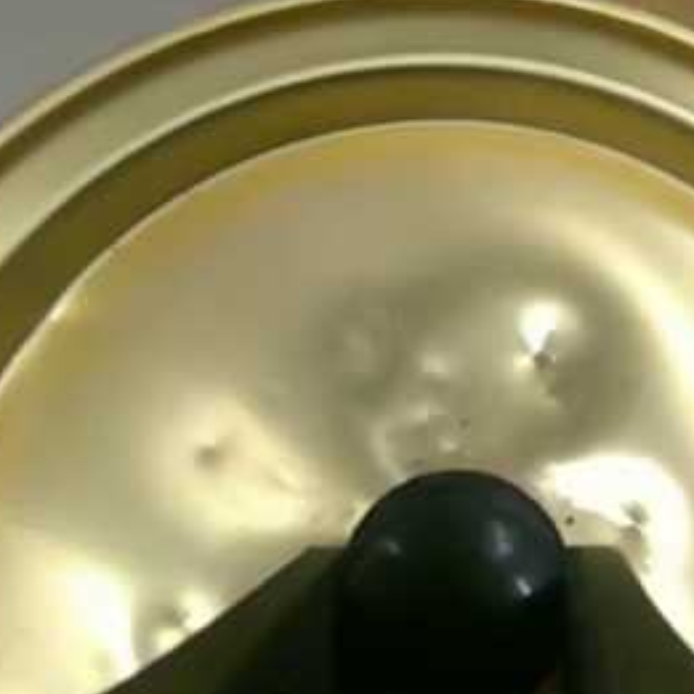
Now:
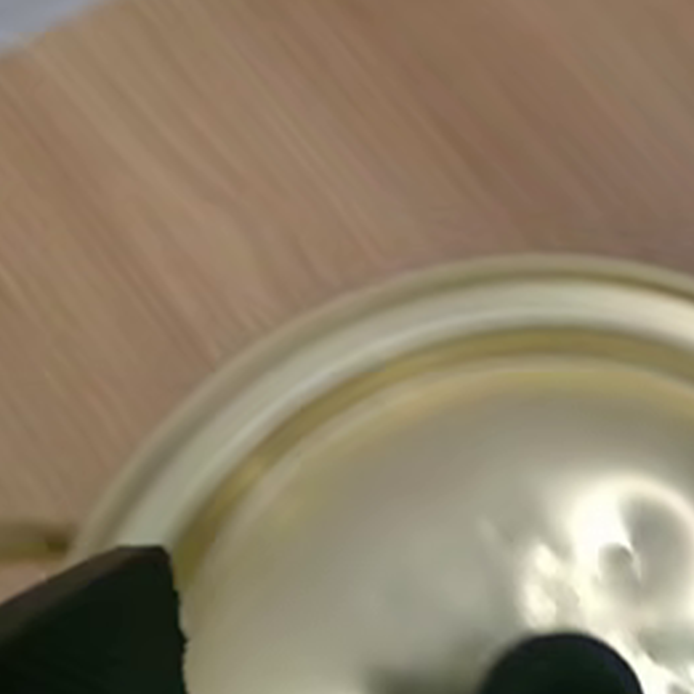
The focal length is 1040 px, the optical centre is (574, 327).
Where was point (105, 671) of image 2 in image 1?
on the gripper
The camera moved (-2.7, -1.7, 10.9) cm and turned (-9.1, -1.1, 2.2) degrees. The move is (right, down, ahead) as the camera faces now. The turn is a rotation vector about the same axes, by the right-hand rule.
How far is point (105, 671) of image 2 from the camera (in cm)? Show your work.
Match in image 1: it moves with the camera, so can't triangulate
Depth by eye ~ 10.3 cm
